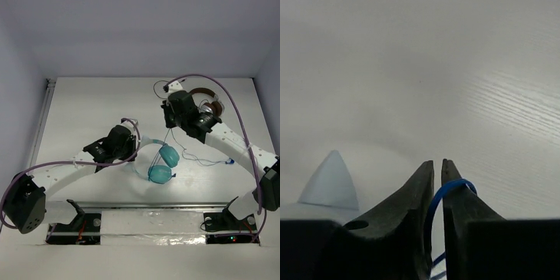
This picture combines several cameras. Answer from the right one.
What is the distance between point [513, 51] and point [403, 212], measured point to point in cm? Don't use digits. Thirty-one centimetres.
Compute the norm of the vector from point [403, 203] to point [552, 188]. Report lengths in cm. Don't use digits. Twenty-nine centimetres.
Work out how far point [403, 203] is from the camera's viewpoint. Report lengths in cm. Don't use digits. Nine centimetres.
camera to point [513, 51] distance pls
Report lengths in cm. Don't use digits. Thirty-four centimetres.
How much distance separates the camera from point [324, 1] in cm? Don't use digits. Thirty-seven centimetres.
What is the depth value of point [552, 188] in cm? Don't use digits. Thirty-three centimetres.
How far back from the lens is point [403, 212] in cm? Don't use digits. Nine centimetres.
Taking depth into account, what's the distance between point [543, 100] and point [324, 1] in cm? Don't use digits. Twenty-nine centimetres.
